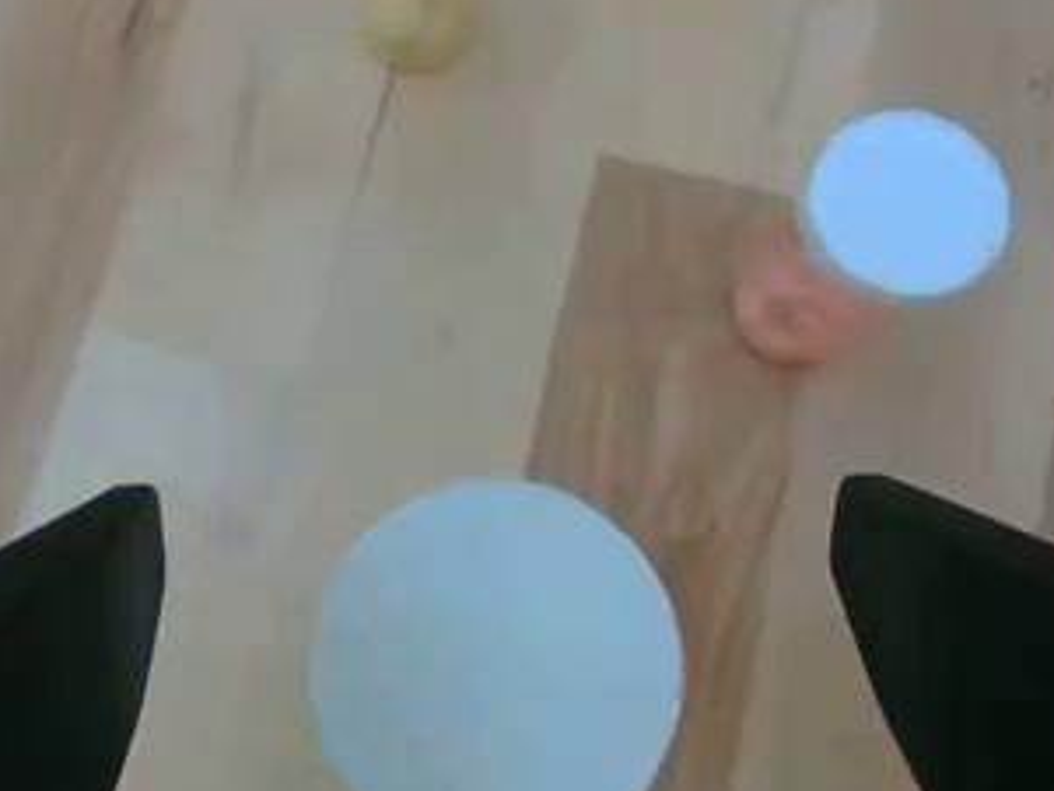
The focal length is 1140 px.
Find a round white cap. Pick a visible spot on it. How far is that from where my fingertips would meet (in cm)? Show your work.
Where the fingertips would meet: pixel (494, 532), depth ≈ 11.0 cm
Round white cap: pixel (498, 638), depth ≈ 13.8 cm
Ahead = object depth - fingertip depth = 13.8 - 11.0 = 2.8 cm
Right of the fingertips ≈ 0.3 cm
Down from the fingertips ≈ 1.8 cm
Distance = √(ahead² + right² + down²) = √(2.8² + 0.3² + 1.8²) = 3.3 cm
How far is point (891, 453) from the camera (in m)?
0.205
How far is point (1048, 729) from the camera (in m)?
0.076
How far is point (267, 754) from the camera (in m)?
0.201
